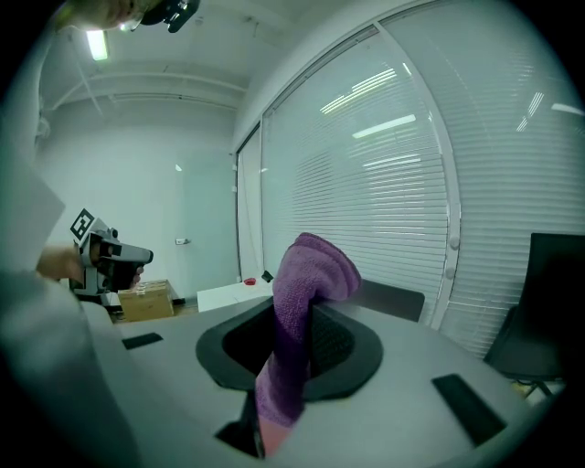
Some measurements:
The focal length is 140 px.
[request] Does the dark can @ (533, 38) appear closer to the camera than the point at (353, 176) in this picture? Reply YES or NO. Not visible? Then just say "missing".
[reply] missing
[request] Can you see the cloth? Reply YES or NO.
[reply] YES.
